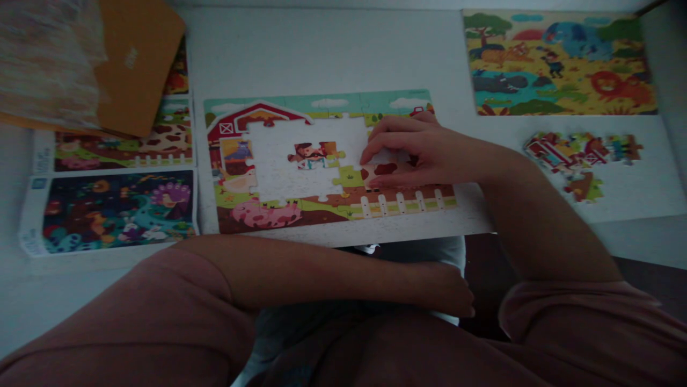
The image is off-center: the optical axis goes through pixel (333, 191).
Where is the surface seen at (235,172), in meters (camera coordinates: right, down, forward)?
(-0.123, -0.031, 0.208)

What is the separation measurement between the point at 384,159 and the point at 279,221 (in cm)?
17.6

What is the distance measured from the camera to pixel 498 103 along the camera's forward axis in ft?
0.796

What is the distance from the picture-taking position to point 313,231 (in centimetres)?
21.2

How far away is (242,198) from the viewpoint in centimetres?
20.7

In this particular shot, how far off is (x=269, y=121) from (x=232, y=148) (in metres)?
0.066

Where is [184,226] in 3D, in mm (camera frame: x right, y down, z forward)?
(-176, 55, 196)

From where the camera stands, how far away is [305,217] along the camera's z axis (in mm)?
212

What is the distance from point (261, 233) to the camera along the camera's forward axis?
0.208m

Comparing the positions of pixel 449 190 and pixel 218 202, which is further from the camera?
pixel 449 190

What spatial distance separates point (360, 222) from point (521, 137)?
0.288 metres

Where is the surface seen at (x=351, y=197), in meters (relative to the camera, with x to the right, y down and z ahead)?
(0.024, 0.011, 0.217)

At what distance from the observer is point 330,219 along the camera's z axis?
0.701ft

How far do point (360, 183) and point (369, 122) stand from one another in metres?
0.114

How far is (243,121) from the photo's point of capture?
21.4 cm

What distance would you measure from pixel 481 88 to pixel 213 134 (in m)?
0.386

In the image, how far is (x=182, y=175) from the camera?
205 mm

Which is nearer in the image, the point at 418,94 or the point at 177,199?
the point at 177,199

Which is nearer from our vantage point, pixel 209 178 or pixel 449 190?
pixel 209 178

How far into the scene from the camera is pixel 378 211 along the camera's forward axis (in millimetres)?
219

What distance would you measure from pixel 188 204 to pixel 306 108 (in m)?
0.219
